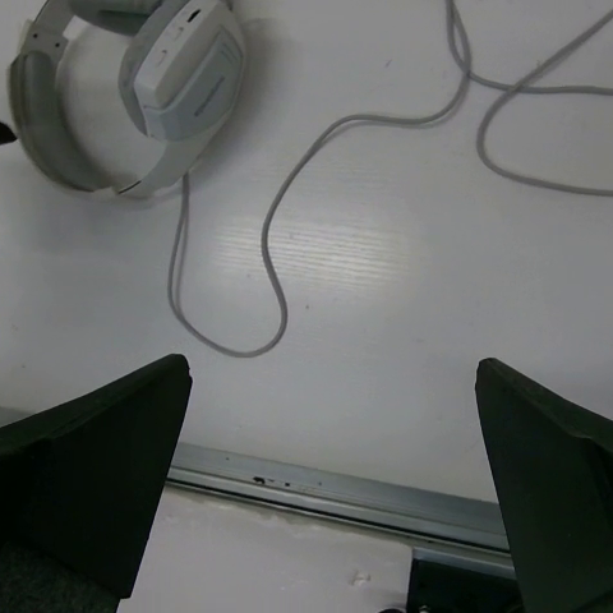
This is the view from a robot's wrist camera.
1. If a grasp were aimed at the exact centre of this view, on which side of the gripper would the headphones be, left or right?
left
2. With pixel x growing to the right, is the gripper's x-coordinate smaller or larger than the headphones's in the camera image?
larger
